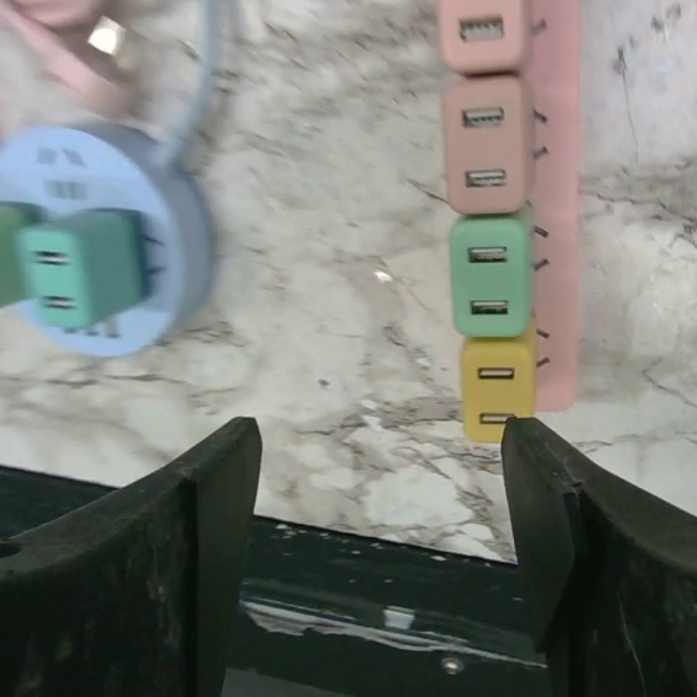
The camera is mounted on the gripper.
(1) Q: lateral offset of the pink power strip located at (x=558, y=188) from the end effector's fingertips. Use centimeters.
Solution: 6.3 centimeters right
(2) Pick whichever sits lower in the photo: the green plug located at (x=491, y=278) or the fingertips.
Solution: the fingertips
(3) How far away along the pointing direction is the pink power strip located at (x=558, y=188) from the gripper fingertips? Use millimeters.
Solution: 116 millimeters
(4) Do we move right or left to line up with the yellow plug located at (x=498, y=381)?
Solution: right
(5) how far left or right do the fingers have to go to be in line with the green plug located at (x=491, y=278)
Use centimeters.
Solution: 3.3 centimeters right
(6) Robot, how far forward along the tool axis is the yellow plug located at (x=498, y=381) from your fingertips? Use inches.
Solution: 2.0 inches
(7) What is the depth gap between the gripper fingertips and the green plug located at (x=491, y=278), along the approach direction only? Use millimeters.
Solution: 69 millimeters
